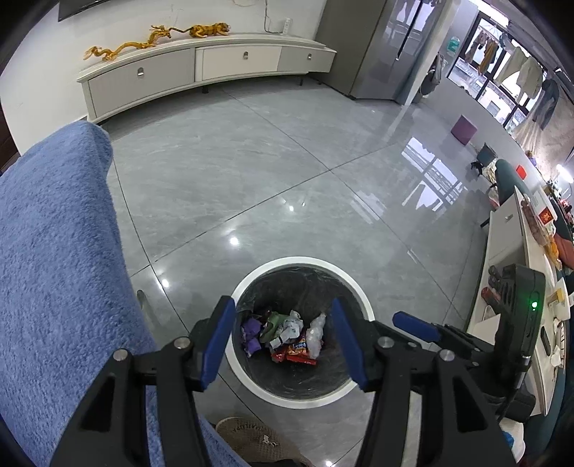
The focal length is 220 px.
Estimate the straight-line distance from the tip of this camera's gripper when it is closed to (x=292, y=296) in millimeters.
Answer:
338

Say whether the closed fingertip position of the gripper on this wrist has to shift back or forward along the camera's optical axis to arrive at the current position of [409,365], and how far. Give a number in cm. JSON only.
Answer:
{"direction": "back", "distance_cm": 6.8}

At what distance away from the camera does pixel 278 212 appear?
759mm

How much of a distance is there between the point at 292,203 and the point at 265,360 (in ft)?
1.790

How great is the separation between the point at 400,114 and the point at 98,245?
241.2 centimetres

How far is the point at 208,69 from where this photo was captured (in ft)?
3.031

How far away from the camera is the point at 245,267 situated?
0.634m

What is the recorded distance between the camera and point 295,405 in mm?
250

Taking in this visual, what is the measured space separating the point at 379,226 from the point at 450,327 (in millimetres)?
699

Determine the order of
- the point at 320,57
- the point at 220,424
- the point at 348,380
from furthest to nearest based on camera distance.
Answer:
the point at 320,57
the point at 220,424
the point at 348,380

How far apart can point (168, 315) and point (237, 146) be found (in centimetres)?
74.0

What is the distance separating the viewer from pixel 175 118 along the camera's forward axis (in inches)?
37.38

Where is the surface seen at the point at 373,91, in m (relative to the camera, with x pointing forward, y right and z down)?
(1.583, 0.841, -1.406)

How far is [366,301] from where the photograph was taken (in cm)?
35.7

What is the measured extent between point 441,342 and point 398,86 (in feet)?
8.580

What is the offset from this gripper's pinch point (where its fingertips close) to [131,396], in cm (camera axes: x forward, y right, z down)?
(-8.1, -5.4, 2.0)

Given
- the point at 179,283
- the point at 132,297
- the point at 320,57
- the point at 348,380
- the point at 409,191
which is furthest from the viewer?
the point at 320,57

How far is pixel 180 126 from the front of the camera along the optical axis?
3.013 feet

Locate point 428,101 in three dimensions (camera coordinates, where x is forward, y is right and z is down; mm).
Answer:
(2463, 2367, -2299)

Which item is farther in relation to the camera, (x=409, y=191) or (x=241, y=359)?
(x=409, y=191)

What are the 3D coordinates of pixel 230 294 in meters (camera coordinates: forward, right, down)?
(0.584, -0.146, 0.143)

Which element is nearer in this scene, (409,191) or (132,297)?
(132,297)

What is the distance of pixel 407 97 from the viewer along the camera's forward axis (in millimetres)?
1847

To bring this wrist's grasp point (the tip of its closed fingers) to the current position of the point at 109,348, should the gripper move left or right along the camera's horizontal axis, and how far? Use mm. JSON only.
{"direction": "left", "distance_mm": 98}

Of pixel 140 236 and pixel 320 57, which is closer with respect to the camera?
pixel 140 236

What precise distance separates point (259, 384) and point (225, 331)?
0.235 m

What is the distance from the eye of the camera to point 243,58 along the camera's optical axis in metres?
0.990
